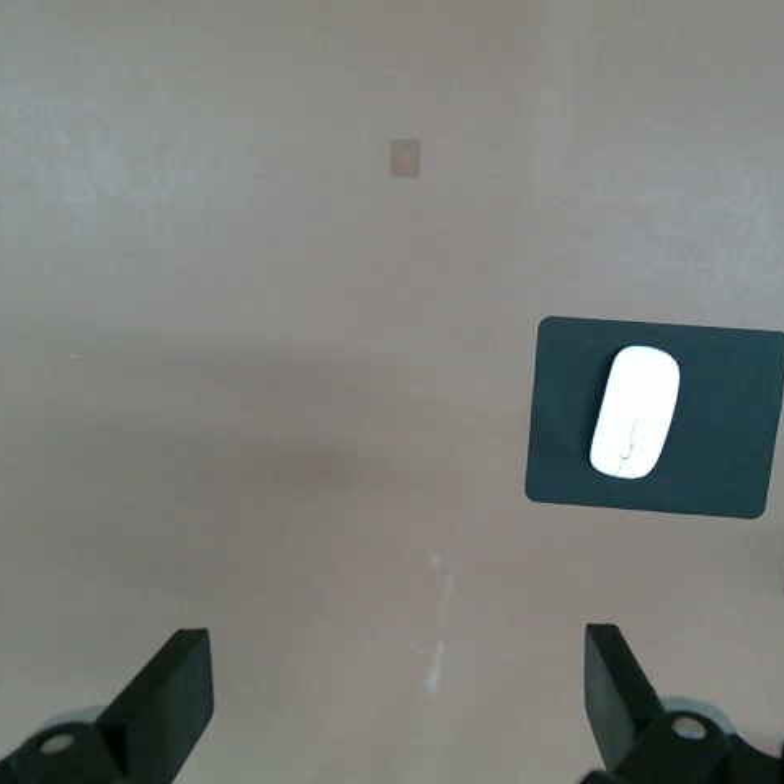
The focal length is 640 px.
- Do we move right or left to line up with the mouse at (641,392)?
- right
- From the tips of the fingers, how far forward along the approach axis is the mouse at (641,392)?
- 0.353m
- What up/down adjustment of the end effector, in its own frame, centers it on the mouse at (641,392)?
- up by 0.037m
